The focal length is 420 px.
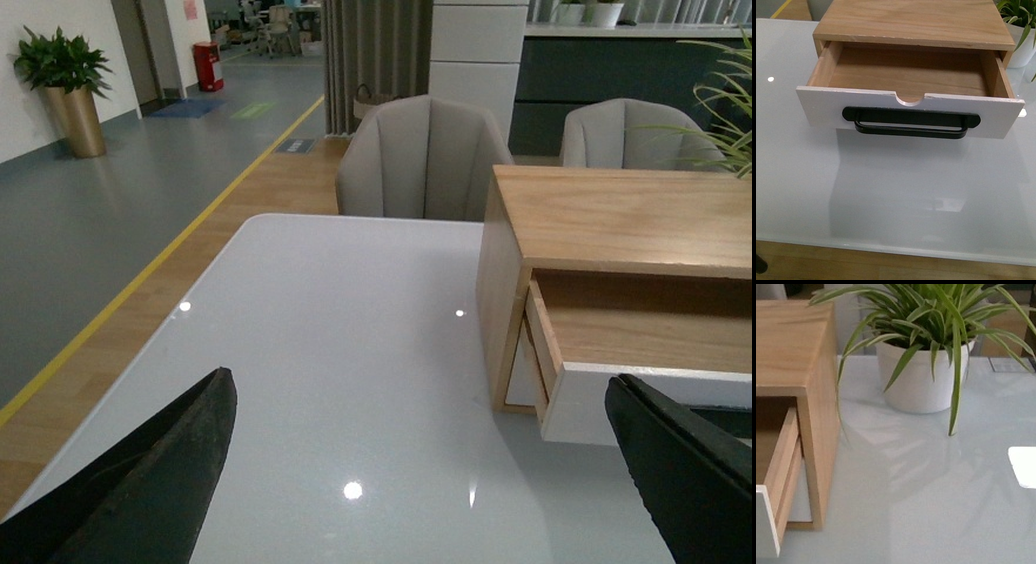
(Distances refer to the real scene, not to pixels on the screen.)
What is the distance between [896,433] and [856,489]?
0.152 meters

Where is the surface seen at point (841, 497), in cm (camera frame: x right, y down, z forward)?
(-7.7, 10.2, 58.1)

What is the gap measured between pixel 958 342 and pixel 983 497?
23.3cm

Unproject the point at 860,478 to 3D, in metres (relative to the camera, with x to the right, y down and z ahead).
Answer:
(-0.052, 0.080, 0.614)

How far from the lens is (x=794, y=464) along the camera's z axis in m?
0.418

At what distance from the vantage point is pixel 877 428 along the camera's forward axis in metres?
0.725

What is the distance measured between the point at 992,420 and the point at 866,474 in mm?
264

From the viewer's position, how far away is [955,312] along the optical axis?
61.2cm

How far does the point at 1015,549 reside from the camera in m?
0.524

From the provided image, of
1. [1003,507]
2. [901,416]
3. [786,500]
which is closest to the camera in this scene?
[786,500]

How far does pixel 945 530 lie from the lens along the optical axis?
21.39 inches

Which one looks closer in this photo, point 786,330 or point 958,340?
point 786,330

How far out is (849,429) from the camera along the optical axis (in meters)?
0.719

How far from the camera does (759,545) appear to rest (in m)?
0.342

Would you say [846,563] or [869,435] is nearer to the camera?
[846,563]

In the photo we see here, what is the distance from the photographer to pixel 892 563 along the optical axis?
49.7 cm

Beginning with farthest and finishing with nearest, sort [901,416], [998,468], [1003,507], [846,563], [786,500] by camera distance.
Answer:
[901,416]
[998,468]
[1003,507]
[846,563]
[786,500]

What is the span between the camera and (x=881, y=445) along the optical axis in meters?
0.685

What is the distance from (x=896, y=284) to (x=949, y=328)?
109 millimetres

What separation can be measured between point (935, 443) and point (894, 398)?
0.390 ft

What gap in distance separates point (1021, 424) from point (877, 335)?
11.58 inches

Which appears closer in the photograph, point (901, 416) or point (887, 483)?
point (887, 483)

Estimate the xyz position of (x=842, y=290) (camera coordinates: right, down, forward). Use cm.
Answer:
(-7.5, -18.8, 58.8)
